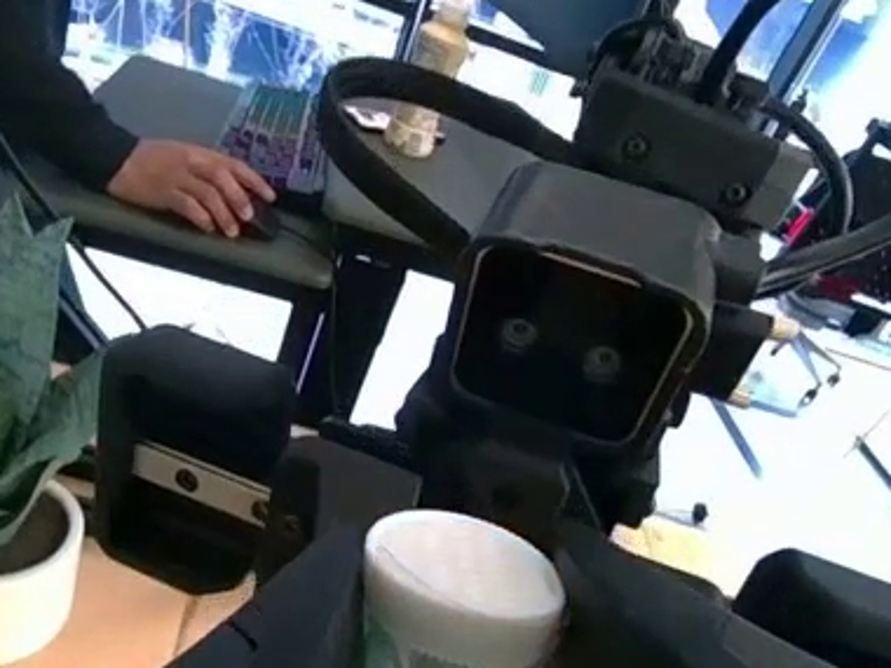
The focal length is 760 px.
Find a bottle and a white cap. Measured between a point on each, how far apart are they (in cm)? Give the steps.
Bottle: at (439, 33), depth ≈ 90.0 cm
White cap: at (460, 582), depth ≈ 9.4 cm
Offset in the image plane ≈ 48.5 cm
Depth offset = 90.0 - 9.4 = 80.6 cm
Straight-line distance = sqrt(offset in the image plane^2 + depth offset^2) = sqrt(48.5^2 + 80.6^2) = 94.1 cm
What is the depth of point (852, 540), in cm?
257.8
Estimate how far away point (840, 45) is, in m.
3.204
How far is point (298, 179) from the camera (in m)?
0.932
